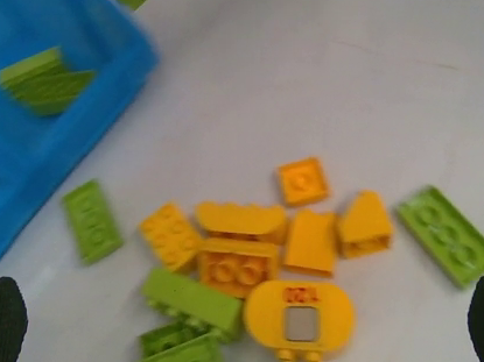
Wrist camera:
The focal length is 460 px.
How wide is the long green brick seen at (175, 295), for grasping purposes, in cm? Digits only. 2.5
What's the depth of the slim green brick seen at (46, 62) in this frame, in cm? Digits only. 43.6
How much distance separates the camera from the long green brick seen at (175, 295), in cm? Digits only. 28.3
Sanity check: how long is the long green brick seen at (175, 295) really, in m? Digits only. 0.066
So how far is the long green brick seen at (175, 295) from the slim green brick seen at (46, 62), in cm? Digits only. 26.8
